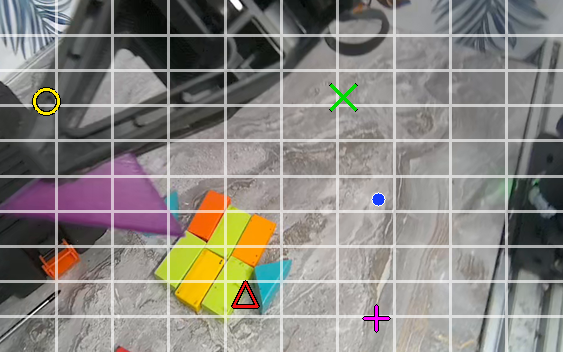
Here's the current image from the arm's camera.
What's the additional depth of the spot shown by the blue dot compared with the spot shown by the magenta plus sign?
8.8 cm
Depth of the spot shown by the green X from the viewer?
60.4 cm
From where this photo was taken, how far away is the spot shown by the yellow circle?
10.5 cm
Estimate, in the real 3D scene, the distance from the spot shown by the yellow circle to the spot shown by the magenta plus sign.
38.1 cm
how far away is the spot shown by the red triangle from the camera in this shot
41.2 cm
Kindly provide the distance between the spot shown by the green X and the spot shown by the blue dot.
17.1 cm
